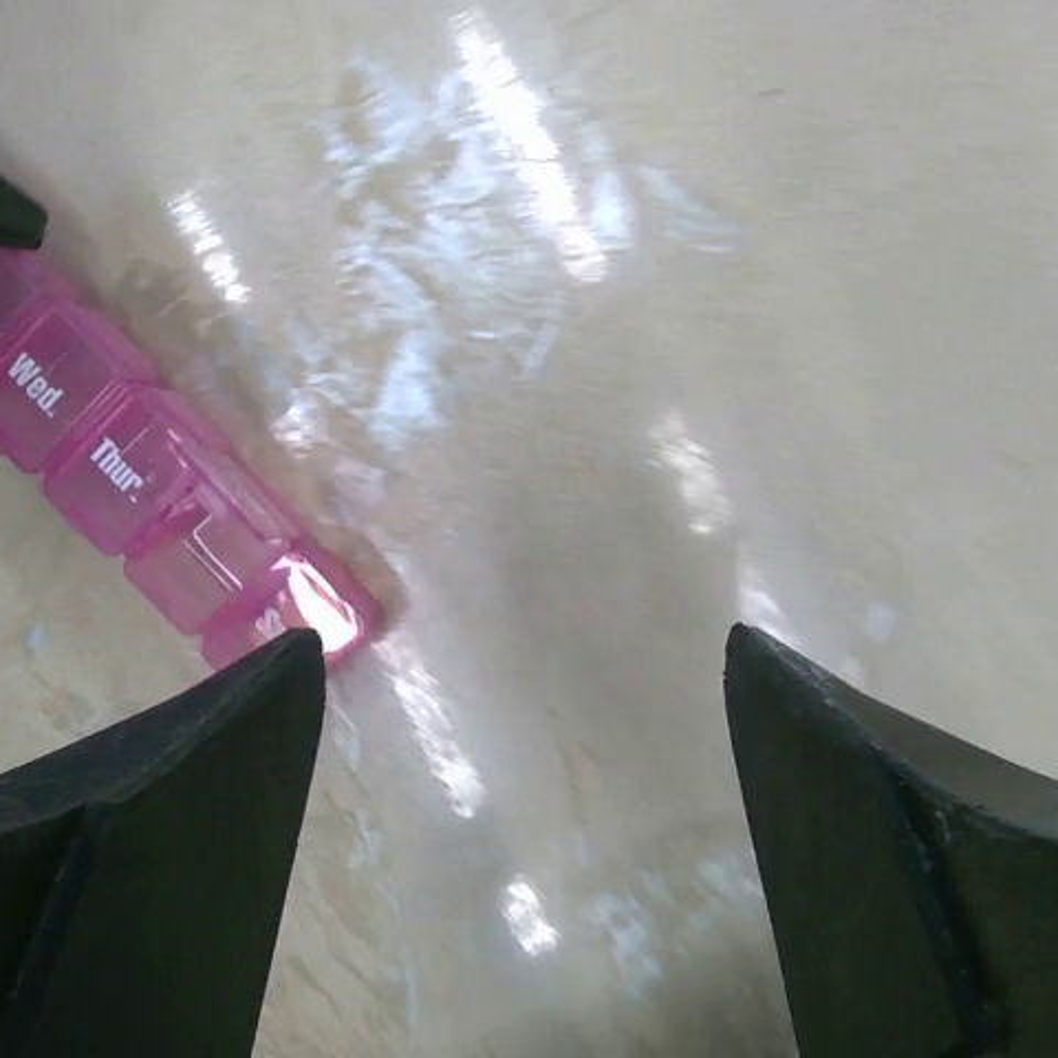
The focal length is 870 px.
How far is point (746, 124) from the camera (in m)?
0.22
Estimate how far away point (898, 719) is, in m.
0.10
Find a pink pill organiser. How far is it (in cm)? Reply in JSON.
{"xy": [62, 395], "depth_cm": 21.2}
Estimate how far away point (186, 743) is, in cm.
9.3
